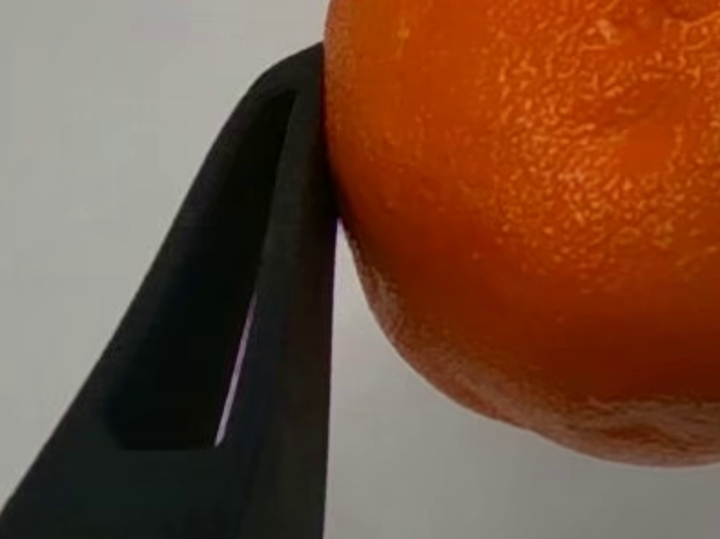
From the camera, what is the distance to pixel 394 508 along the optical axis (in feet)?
0.803

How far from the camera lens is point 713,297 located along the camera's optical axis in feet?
0.285

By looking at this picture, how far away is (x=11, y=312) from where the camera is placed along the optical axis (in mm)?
265

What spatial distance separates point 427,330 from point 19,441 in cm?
17.5

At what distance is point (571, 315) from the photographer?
0.298ft

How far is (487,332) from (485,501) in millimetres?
150

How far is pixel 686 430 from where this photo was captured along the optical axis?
99mm

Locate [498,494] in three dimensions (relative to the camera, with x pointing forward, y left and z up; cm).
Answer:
(24.0, -2.9, -4.5)

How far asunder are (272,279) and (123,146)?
6.77 inches

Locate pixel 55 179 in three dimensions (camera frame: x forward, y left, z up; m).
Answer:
(0.264, 0.062, 0.020)

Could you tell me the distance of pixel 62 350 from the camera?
0.859ft

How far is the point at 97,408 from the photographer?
89mm

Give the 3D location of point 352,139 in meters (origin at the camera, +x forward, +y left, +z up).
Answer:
(0.105, 0.000, 0.011)

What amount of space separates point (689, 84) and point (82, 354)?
19.6 cm

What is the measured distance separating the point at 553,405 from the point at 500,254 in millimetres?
16

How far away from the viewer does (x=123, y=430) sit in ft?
0.291

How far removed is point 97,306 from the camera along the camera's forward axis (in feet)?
0.855

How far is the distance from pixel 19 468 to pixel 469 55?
0.194 meters
